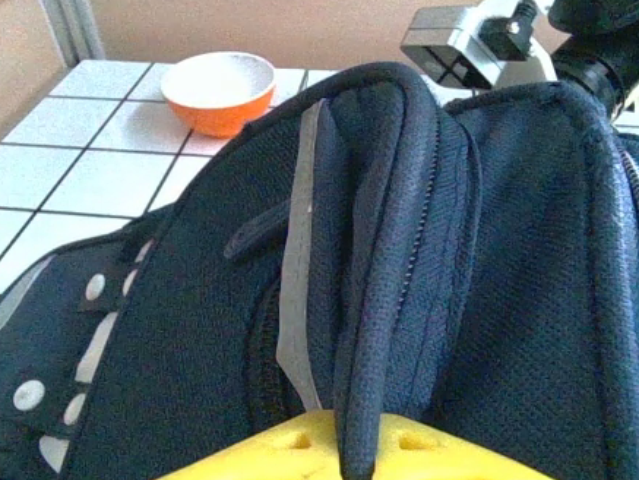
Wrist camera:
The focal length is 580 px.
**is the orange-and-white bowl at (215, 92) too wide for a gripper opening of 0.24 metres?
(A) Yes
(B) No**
B

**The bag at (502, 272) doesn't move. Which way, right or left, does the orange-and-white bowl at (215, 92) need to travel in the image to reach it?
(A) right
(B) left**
A

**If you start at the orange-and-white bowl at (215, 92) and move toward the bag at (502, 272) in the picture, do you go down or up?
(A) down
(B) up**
A

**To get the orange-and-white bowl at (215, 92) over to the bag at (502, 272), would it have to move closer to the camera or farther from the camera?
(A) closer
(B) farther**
A

